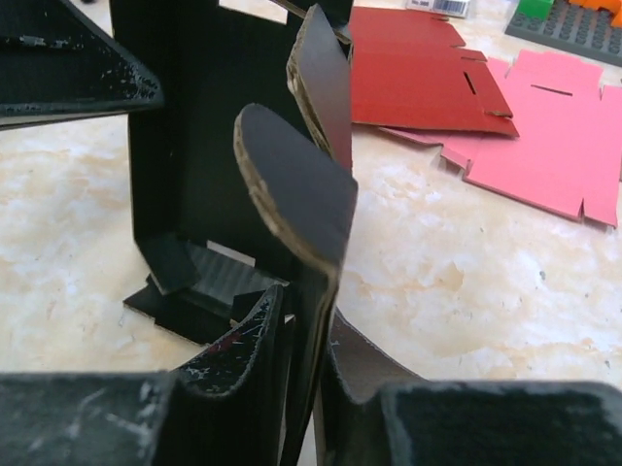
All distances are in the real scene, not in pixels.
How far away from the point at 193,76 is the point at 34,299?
5.83 inches

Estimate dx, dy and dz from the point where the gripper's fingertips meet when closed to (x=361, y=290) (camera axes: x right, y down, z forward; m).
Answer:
(0.033, 0.011, 0.089)

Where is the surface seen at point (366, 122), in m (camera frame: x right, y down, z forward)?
(0.041, -0.081, 0.309)

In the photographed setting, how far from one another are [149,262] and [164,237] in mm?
15

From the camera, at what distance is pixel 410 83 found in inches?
13.55

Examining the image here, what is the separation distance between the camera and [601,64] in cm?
41.5

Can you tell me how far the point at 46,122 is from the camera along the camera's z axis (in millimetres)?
148

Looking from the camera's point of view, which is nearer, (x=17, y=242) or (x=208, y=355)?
(x=208, y=355)

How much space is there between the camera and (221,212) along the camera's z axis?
0.210 m

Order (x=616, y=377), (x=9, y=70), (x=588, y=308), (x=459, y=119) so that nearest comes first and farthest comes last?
(x=9, y=70) → (x=616, y=377) → (x=588, y=308) → (x=459, y=119)

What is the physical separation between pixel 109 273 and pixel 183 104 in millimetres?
109

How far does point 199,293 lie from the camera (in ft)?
0.727

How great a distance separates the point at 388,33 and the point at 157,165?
11.72 inches

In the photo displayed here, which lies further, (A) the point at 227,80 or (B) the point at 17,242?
(B) the point at 17,242

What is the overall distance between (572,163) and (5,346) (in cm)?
37.8

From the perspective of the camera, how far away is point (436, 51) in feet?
1.254

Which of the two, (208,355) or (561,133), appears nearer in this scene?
(208,355)

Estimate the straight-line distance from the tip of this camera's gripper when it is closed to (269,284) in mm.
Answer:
74

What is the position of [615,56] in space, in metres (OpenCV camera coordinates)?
(0.300, -0.174, 0.411)

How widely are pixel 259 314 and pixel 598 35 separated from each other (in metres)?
0.502

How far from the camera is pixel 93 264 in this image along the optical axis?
0.780ft

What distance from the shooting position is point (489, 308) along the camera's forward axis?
0.771 ft

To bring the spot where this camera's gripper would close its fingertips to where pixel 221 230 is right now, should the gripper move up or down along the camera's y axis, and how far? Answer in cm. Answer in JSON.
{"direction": "up", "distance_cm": 2.3}

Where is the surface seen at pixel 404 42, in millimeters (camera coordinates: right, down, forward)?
(87, -177, 390)

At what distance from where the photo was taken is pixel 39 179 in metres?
0.276

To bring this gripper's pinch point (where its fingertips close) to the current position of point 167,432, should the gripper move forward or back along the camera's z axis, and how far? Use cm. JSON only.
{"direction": "back", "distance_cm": 11.5}

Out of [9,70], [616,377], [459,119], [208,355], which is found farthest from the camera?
[459,119]
